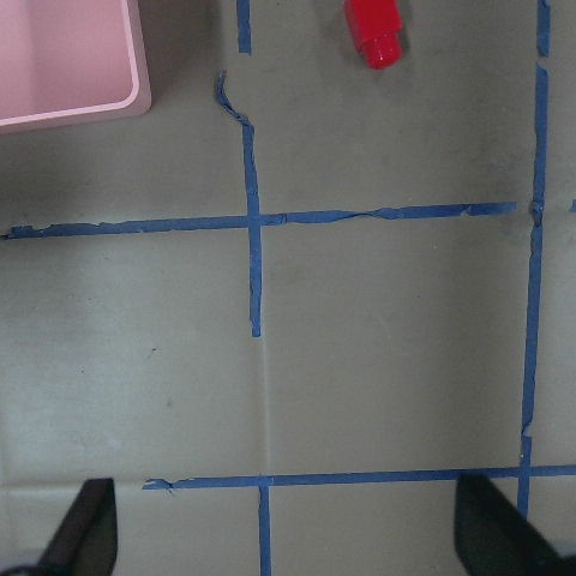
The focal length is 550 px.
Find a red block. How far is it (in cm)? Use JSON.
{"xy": [373, 29], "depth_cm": 41.3}
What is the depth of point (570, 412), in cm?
49.4
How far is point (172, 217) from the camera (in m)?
0.472
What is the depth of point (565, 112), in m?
0.450
